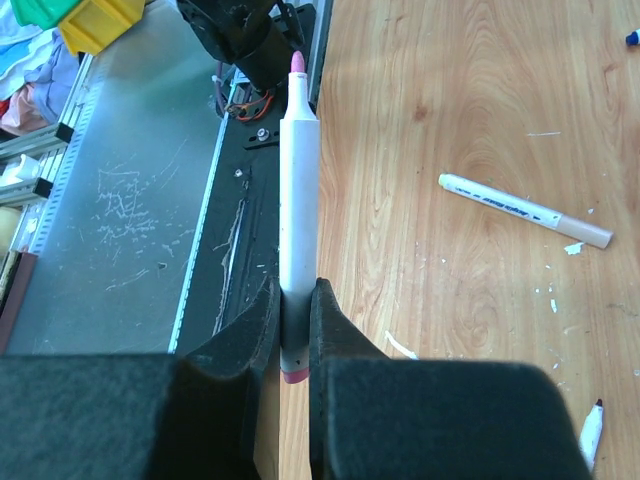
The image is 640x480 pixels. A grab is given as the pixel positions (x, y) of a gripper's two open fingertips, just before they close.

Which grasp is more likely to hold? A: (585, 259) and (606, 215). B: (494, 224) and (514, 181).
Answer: B

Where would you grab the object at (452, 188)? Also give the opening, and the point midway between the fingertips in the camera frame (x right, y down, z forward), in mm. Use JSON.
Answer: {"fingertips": [[504, 226], [527, 188]], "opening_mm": 33, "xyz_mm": [146, -22, 285]}

